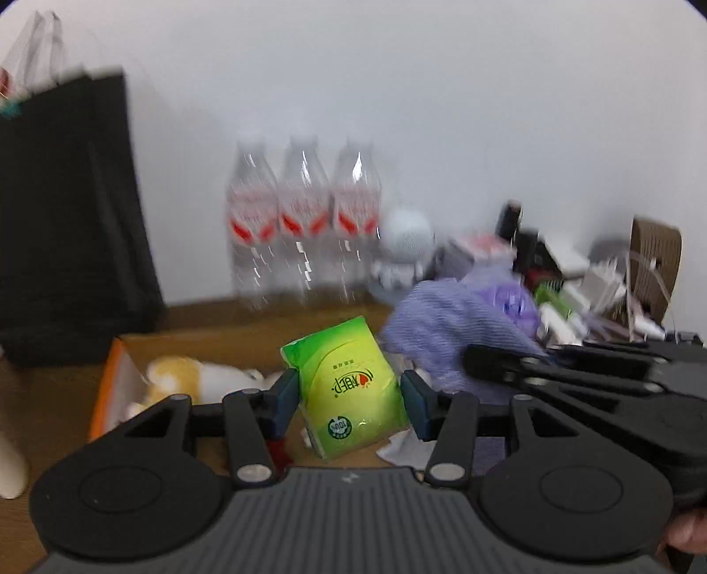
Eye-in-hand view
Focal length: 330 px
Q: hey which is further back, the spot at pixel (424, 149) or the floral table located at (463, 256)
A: I can't find the floral table in this picture.
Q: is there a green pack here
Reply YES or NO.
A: YES
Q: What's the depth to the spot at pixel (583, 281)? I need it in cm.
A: 48.2 centimeters
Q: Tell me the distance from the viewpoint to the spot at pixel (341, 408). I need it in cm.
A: 13.7 centimeters
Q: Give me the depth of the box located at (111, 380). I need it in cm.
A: 22.4 centimeters
